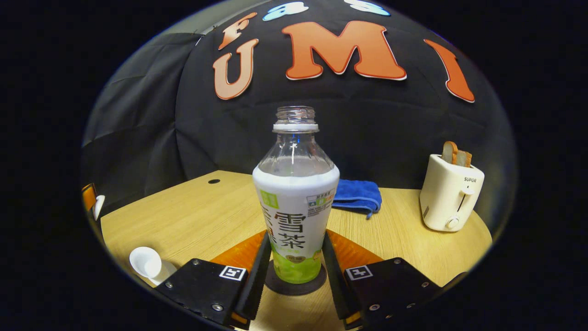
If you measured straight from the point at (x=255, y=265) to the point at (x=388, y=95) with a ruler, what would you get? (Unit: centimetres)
It's about 41.8 cm.
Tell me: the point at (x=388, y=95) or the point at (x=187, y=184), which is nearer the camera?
The point at (x=388, y=95), I think.
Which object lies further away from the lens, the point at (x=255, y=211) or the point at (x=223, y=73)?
Farther: the point at (x=223, y=73)
